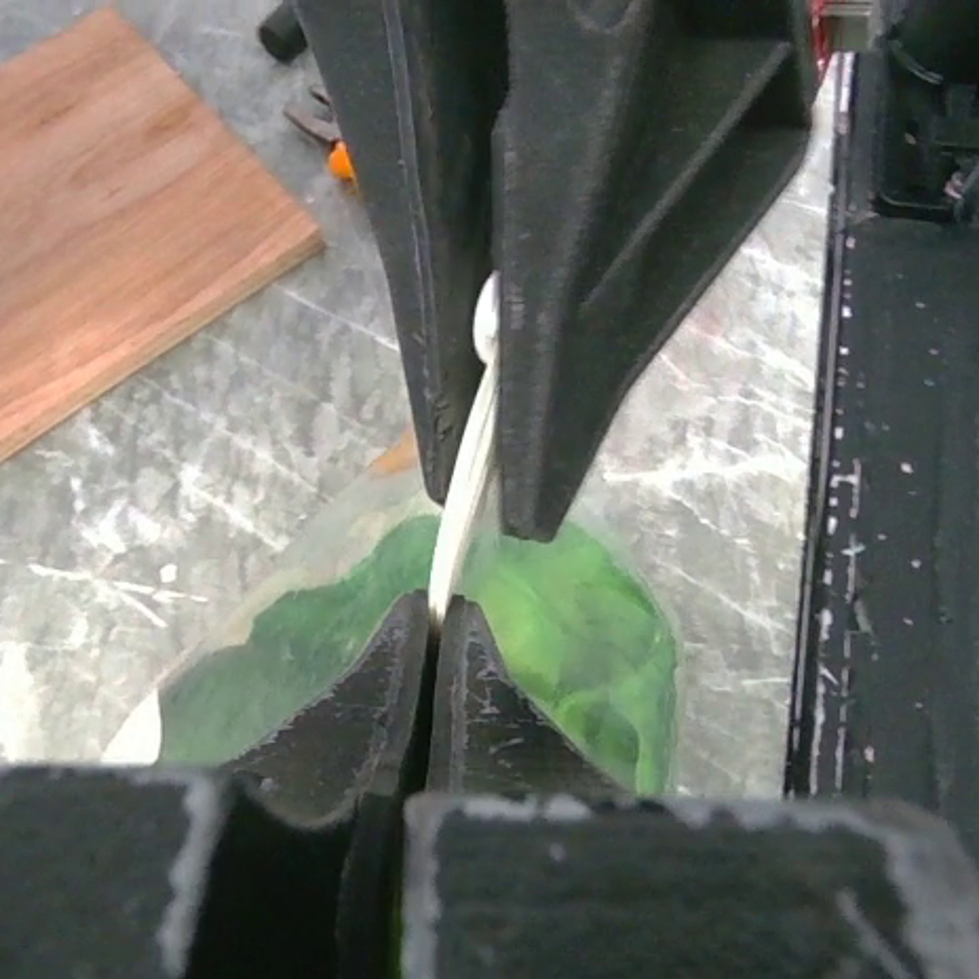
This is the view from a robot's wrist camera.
Operator: how much left or right till im lined up with the wooden board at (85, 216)
Use cm. Round it. Just the number. Positive means left.
Robot: 19
Operator: How much approach distance remains between the fingertips and the wooden board? Use cm. Round it. Just the number.
Robot: 31
